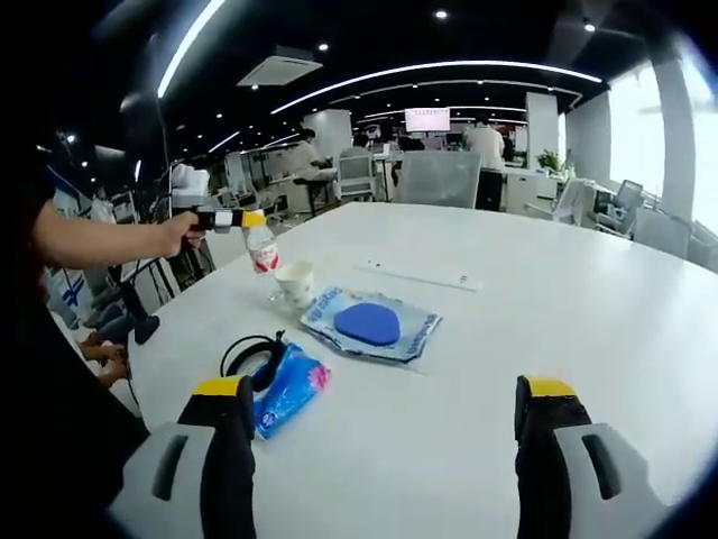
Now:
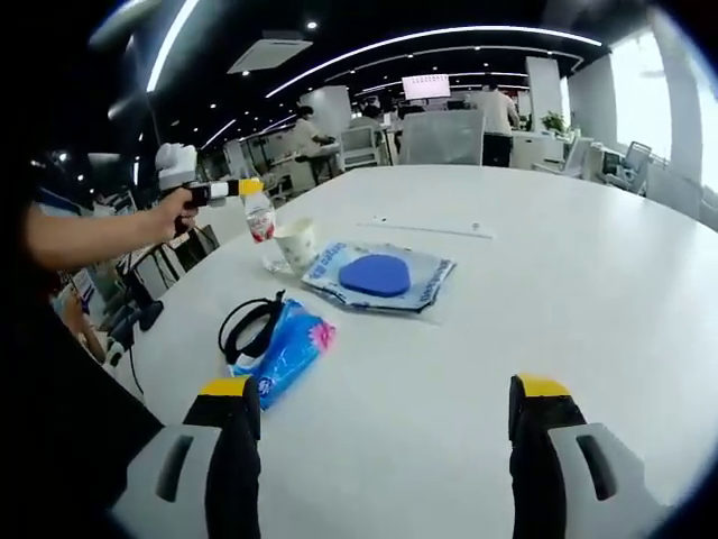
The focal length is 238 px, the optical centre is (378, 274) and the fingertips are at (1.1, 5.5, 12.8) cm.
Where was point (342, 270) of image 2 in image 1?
[338, 315]
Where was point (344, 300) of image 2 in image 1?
[340, 345]
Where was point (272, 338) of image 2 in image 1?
[275, 378]
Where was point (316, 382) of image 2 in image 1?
[313, 421]
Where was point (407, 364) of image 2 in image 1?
[395, 409]
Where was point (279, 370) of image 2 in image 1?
[281, 406]
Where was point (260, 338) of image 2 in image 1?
[262, 374]
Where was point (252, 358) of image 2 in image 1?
[255, 392]
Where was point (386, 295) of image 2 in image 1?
[378, 345]
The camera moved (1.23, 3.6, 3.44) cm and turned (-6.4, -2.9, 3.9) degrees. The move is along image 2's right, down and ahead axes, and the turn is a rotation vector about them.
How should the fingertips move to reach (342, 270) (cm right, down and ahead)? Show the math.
In image 1: (338, 315)
Lens distortion: too large to triangulate
Depth ≈ 36.4 cm
Right of the camera = (x - centre x) * depth / focal length = (342 - 378) * 36.4 / 238 = -5.5 cm
Down from the camera = (y - centre y) * depth / focal length = (270 - 274) * 36.4 / 238 = -0.6 cm
Offset = (right, down, depth) - fingertips = (-5.5, -0.6, 36.4) - (1.1, 5.5, 12.8) = (-6.6, -6.1, 23.6) cm
If I closed now, would that point be between the fingertips? no
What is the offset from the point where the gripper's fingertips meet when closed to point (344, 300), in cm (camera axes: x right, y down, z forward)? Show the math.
In image 1: (340, 345)
Lens distortion: too large to triangulate
Depth ≈ 31.8 cm
Right of the camera = (x - centre x) * depth / focal length = (344 - 378) * 31.8 / 238 = -4.5 cm
Down from the camera = (y - centre y) * depth / focal length = (300 - 274) * 31.8 / 238 = 3.5 cm
Offset = (right, down, depth) - fingertips = (-4.5, 3.5, 31.8) - (1.1, 5.5, 12.8) = (-5.6, -2.0, 19.0) cm
If I closed now, would that point be between the fingertips? no
